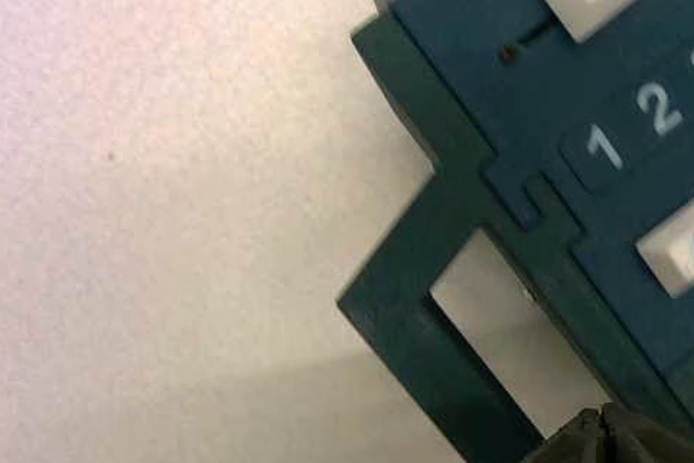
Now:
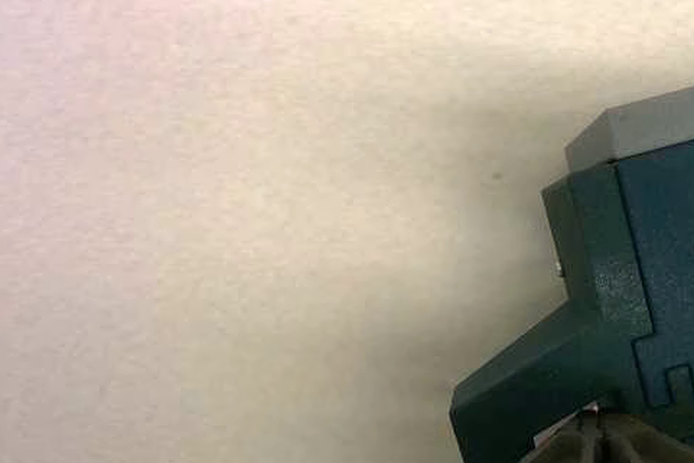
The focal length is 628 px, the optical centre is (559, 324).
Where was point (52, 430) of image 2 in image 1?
out of view
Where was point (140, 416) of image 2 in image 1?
out of view
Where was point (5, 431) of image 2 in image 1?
out of view
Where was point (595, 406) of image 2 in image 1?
moved
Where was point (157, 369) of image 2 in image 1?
out of view
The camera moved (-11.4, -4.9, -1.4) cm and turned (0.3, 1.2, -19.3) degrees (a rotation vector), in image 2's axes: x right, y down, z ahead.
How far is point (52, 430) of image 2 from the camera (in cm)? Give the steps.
In image 1: out of view, so can't triangulate
Depth by eye ≈ 20.1 cm
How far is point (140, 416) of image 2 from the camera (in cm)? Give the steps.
In image 1: out of view, so can't triangulate
Depth by eye ≈ 20.4 cm
